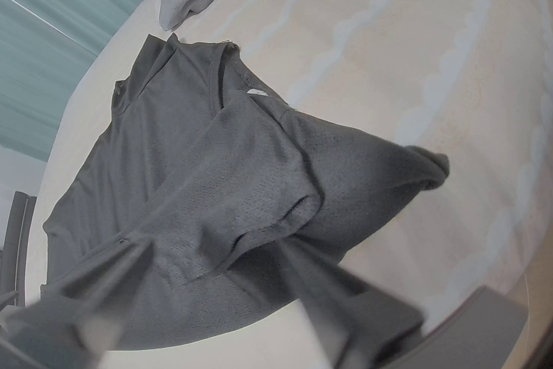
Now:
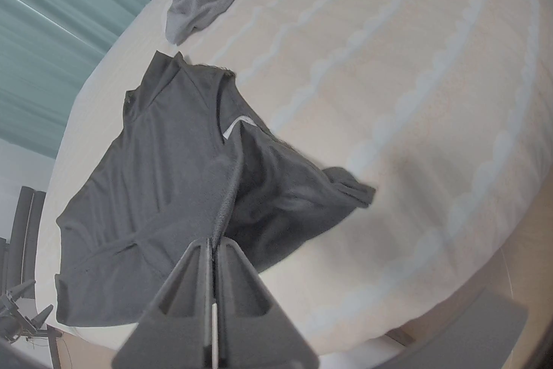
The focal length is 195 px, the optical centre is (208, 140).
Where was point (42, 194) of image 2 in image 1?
[34, 199]
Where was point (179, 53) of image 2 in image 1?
[173, 35]
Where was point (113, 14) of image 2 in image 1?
[107, 14]
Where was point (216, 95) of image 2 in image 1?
[218, 71]
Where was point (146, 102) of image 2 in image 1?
[137, 90]
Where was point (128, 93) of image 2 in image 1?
[118, 83]
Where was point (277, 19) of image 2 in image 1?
out of view
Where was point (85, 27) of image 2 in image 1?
[79, 27]
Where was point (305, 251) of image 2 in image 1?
[353, 260]
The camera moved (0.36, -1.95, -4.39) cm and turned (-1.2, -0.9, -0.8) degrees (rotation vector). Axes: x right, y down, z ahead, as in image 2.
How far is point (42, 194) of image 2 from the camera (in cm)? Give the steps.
Same point in image 1: (34, 199)
Lens distortion: too large to triangulate
Depth ≈ 181.0 cm
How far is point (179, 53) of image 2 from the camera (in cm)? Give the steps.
Same point in image 1: (173, 35)
Lens distortion: too large to triangulate
Depth ≈ 31.7 cm
